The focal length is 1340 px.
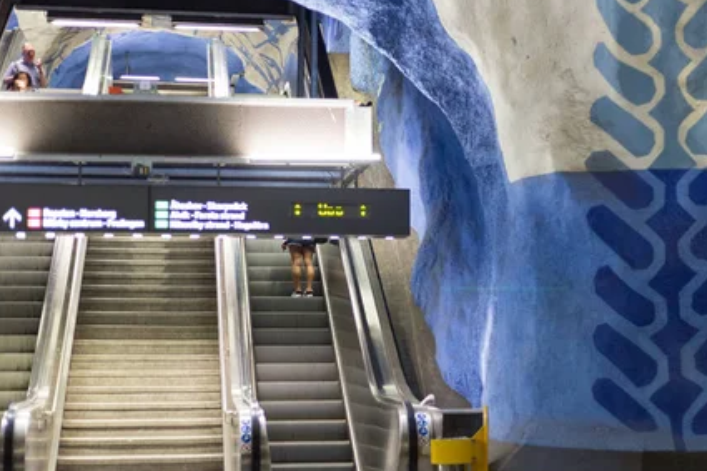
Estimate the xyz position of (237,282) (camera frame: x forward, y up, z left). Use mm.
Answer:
(15254, -527, 1317)

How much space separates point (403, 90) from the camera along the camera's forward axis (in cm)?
1454

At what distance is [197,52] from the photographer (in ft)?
92.0

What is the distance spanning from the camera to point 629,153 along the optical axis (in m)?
8.38

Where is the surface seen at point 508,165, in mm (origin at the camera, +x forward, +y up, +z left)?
(9249, 484, -1071)

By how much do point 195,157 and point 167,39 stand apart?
1489 cm

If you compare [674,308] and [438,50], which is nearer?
[674,308]

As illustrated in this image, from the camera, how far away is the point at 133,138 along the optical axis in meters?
12.4

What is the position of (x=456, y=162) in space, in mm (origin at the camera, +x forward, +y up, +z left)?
(12131, 664, -935)

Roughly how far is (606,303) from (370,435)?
437 cm

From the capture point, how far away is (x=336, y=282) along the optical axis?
1556 cm

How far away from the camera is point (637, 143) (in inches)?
329

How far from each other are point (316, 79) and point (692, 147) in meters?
7.46

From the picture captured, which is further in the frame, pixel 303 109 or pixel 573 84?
pixel 303 109

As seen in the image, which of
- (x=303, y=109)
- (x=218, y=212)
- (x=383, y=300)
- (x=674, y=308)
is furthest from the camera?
(x=383, y=300)

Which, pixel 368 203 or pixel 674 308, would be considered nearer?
pixel 674 308

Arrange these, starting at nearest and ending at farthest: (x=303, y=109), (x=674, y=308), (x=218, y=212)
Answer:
(x=674, y=308) → (x=218, y=212) → (x=303, y=109)

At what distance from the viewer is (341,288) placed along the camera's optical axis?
50.3 feet

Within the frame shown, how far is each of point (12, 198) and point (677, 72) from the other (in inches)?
185

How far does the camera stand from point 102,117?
1239 centimetres

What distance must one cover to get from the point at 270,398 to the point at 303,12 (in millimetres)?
4873

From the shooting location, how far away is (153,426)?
13383mm

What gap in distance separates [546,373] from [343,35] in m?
11.3
